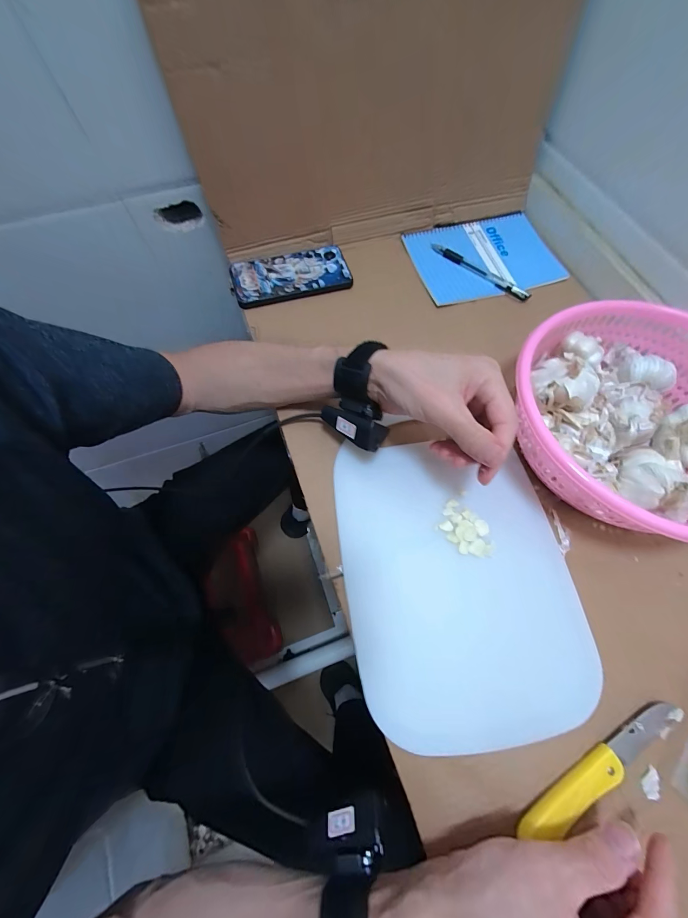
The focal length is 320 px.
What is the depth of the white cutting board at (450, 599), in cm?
30.8
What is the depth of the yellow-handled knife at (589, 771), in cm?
25.0
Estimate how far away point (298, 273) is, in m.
0.440
